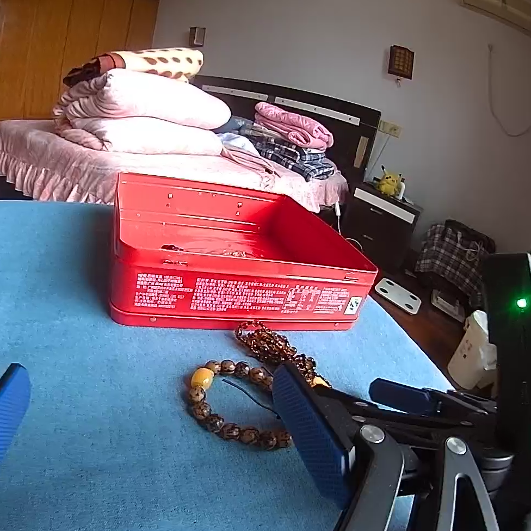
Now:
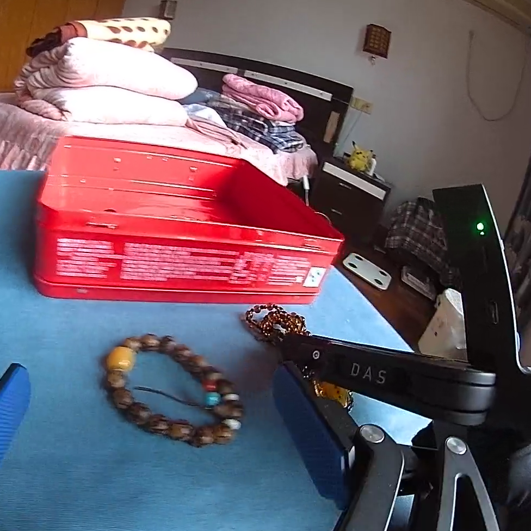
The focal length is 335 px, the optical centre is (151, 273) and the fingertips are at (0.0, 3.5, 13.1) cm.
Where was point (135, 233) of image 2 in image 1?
[202, 269]
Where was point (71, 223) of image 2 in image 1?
[148, 260]
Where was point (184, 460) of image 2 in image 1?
[252, 461]
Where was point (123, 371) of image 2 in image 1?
[204, 388]
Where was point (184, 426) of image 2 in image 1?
[253, 431]
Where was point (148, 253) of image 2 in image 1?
[213, 287]
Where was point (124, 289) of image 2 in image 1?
[192, 318]
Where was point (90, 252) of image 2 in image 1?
[163, 286]
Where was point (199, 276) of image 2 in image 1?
[255, 306]
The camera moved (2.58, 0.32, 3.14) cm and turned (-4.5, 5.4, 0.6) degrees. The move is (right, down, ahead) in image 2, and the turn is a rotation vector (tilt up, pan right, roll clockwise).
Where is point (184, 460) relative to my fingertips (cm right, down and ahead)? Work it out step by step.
In image 1: (252, 461)
Lens distortion: too large to triangulate
Depth by eye ≈ 14.6 cm
Right of the camera ≈ 1.6 cm
Down from the camera ≈ 9.2 cm
From the fingertips = (right, down, depth) − fingertips = (1.6, 9.2, 14.6) − (0.0, 3.5, 13.1) = (1.6, 5.7, 1.5) cm
Between the fingers? no
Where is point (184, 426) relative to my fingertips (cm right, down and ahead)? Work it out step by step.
In image 1: (253, 431)
Lens distortion: too large to triangulate
Depth by eye ≈ 15.5 cm
Right of the camera ≈ 1.7 cm
Down from the camera ≈ 7.7 cm
From the fingertips = (right, down, depth) − fingertips = (1.7, 7.7, 15.5) − (0.0, 3.5, 13.1) = (1.7, 4.2, 2.4) cm
Between the fingers? no
